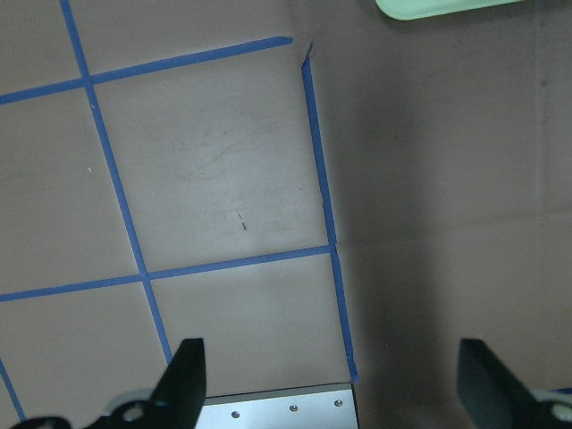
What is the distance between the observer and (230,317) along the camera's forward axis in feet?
1.768

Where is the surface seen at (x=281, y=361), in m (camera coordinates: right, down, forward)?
(-0.011, 0.198, 0.553)

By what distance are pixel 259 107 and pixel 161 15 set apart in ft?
0.463

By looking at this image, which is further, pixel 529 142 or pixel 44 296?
pixel 44 296

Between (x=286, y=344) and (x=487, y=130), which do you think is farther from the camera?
(x=286, y=344)

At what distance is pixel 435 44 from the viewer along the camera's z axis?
438 mm

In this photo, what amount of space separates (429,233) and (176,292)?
0.325m

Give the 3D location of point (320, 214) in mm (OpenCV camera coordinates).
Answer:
(36, 1, 495)

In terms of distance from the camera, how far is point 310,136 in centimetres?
47.0

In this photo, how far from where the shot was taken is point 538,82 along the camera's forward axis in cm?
44.3

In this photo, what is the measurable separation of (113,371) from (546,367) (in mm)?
577

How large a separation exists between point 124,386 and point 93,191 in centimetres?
27.7

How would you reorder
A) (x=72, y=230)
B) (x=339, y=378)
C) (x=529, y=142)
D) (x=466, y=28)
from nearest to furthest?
(x=466, y=28)
(x=529, y=142)
(x=72, y=230)
(x=339, y=378)

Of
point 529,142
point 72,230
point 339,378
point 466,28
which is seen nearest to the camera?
point 466,28

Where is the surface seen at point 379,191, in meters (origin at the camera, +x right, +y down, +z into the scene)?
(0.104, -0.026, 0.483)

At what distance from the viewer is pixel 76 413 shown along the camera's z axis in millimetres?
588

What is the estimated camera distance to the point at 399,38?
0.438 meters

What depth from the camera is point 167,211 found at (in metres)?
0.502

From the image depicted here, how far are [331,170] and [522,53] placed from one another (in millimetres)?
236

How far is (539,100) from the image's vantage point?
1.469 ft

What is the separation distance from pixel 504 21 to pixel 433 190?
190 millimetres

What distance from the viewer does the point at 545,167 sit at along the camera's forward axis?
1.530ft
